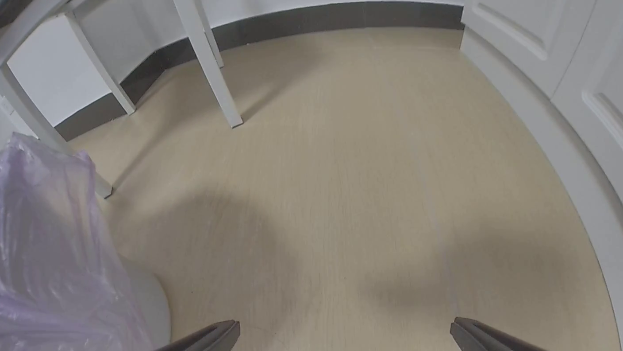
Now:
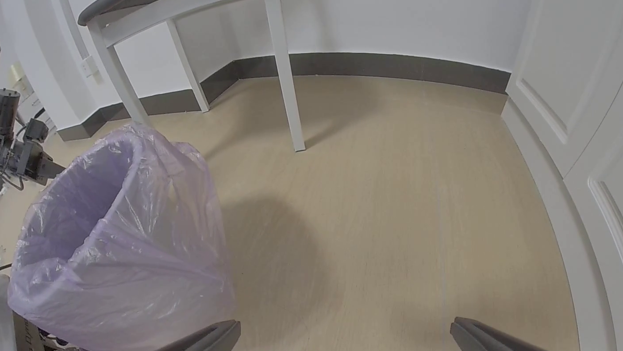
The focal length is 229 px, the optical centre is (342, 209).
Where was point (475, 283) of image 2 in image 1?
[480, 237]
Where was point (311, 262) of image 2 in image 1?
[271, 257]
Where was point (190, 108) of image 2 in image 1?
[116, 114]
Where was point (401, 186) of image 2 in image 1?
[364, 140]
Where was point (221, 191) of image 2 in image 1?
[154, 196]
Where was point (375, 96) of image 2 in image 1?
[317, 51]
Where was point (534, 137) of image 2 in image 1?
[504, 62]
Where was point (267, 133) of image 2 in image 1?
[198, 116]
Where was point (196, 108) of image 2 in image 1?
[122, 113]
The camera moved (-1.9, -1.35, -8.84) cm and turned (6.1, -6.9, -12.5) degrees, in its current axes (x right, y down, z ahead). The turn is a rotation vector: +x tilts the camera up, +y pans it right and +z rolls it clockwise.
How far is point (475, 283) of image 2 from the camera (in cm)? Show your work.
Same point in image 1: (480, 237)
Lens distortion: too large to triangulate
Depth ~ 32.9 cm
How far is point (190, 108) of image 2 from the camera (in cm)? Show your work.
Same point in image 1: (116, 114)
Lens distortion: too large to triangulate
Depth ~ 74.1 cm
